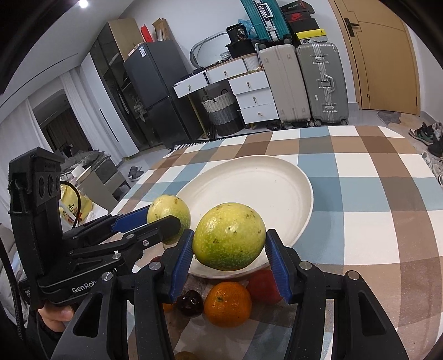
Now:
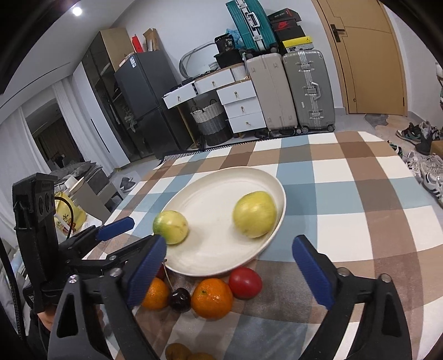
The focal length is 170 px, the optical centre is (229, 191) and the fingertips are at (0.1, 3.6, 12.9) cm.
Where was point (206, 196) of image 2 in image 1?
[221, 186]
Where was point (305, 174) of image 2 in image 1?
[328, 167]
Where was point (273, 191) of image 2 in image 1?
[296, 183]
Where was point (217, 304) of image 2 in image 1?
[235, 312]
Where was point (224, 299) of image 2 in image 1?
[243, 306]
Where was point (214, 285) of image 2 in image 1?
[233, 291]
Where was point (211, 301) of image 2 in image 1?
[229, 309]
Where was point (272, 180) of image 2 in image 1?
[295, 171]
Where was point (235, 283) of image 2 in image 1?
[256, 288]
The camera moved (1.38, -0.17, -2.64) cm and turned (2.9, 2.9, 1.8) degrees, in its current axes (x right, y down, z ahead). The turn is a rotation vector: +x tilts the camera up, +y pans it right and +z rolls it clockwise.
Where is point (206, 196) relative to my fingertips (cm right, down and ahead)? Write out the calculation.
Same point in image 1: (221, 186)
Lens distortion: small
With the camera's turn undone = (221, 186) rotated by (-2.9, -2.9, -1.8) degrees = (212, 195)
Shift in x = 212 - 206 = 6 px, too small to triangulate
Depth: about 31.7 cm
Right of the camera = (x - centre x) * depth / focal length = (206 - 229) * 31.7 / 170 = -4.3 cm
Down from the camera = (y - centre y) * depth / focal length = (196 - 191) * 31.7 / 170 = 0.9 cm
Offset = (right, down, depth) - fingertips = (-4.3, 0.9, 31.7) - (0.1, 3.6, 12.9) = (-4.4, -2.7, 18.8) cm
Between the fingers? no
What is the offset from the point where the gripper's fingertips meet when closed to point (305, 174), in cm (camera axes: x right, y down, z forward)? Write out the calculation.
Same point in image 1: (328, 167)
Lens distortion: too large to triangulate
Depth: about 27.8 cm
Right of the camera: about 13.4 cm
Down from the camera: about -2.9 cm
Offset = (right, down, depth) - fingertips = (13.4, -2.9, 27.8) - (0.1, 3.6, 12.9) = (13.3, -6.5, 14.9) cm
Between the fingers? no
